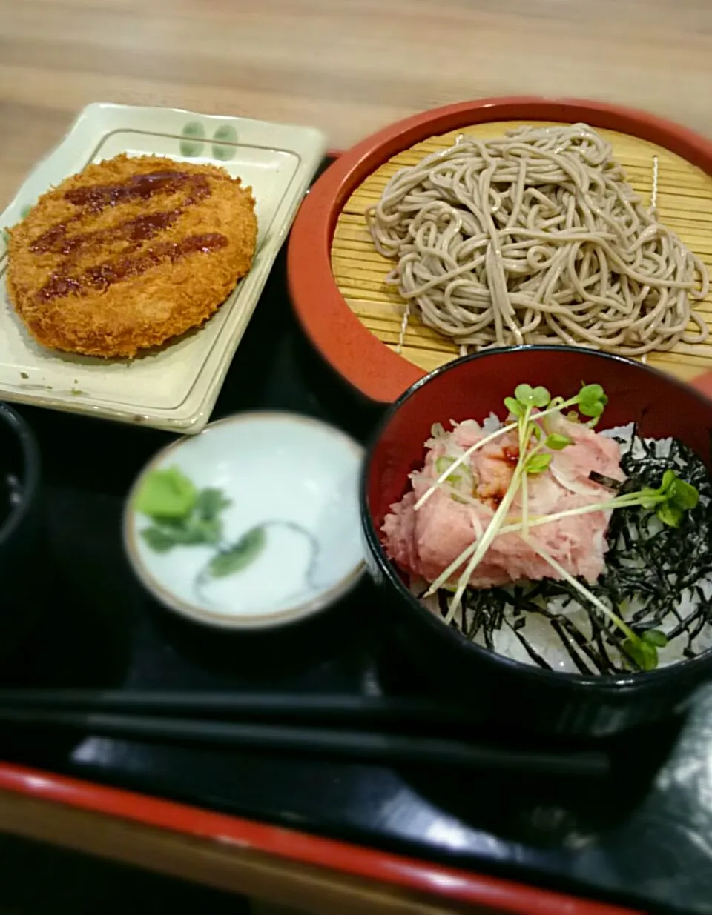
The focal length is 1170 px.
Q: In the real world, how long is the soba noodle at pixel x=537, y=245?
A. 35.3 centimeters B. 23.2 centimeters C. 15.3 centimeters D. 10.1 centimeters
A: C
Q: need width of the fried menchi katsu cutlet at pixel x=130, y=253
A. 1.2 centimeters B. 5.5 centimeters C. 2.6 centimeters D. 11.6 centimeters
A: D
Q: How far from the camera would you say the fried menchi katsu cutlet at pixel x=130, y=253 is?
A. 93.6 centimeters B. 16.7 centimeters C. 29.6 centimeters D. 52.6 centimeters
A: D
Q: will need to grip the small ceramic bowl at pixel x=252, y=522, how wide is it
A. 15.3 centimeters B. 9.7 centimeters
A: B
